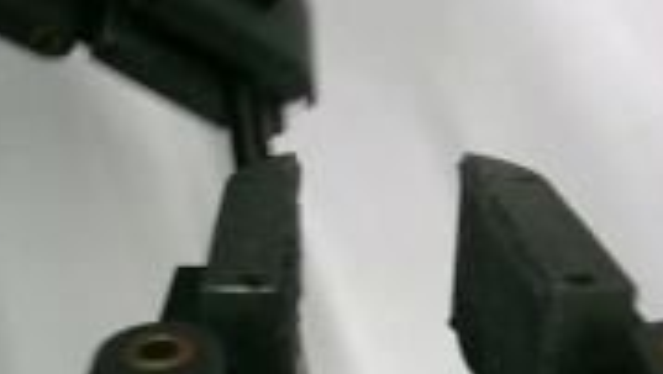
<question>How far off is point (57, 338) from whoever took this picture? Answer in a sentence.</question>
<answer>By my estimate, point (57, 338) is 21.0 centimeters from the camera.</answer>
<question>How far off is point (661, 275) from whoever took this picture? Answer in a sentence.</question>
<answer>By my estimate, point (661, 275) is 20.6 centimeters from the camera.</answer>
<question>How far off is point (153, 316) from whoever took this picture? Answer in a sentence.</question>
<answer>By my estimate, point (153, 316) is 21.1 centimeters from the camera.</answer>
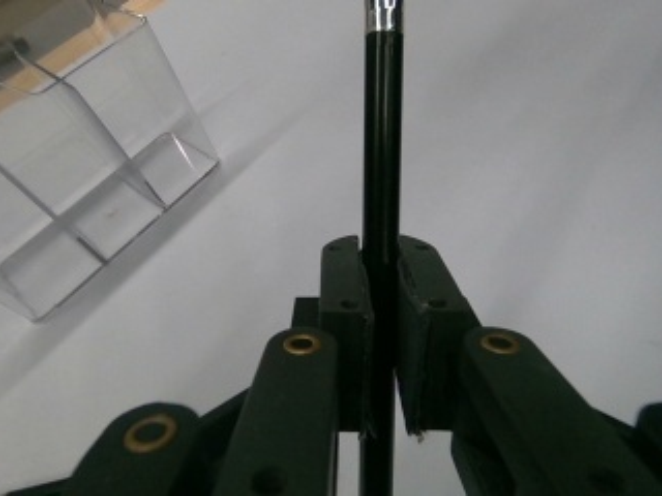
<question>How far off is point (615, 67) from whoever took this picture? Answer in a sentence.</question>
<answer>By my estimate, point (615, 67) is 24.1 centimeters from the camera.</answer>
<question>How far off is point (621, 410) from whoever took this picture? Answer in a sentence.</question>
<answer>By my estimate, point (621, 410) is 14.9 centimeters from the camera.</answer>
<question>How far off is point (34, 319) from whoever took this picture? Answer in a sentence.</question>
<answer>By my estimate, point (34, 319) is 21.4 centimeters from the camera.</answer>
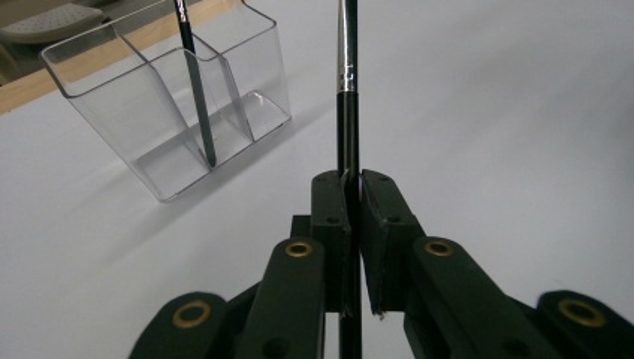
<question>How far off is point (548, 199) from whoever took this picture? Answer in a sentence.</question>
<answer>By my estimate, point (548, 199) is 21.9 centimeters from the camera.</answer>
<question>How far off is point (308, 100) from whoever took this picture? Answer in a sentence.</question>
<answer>By my estimate, point (308, 100) is 29.4 centimeters from the camera.</answer>
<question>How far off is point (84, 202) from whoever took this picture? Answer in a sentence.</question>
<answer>By my estimate, point (84, 202) is 24.6 centimeters from the camera.</answer>
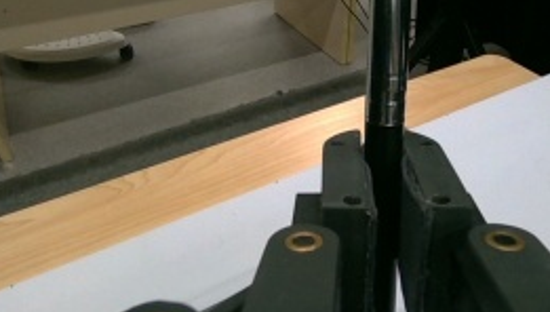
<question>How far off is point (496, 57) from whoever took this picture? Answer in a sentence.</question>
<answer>By my estimate, point (496, 57) is 59.4 centimeters from the camera.</answer>
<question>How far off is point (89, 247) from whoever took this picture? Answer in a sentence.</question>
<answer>By my estimate, point (89, 247) is 37.9 centimeters from the camera.</answer>
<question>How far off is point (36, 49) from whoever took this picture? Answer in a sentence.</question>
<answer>By my estimate, point (36, 49) is 166.3 centimeters from the camera.</answer>
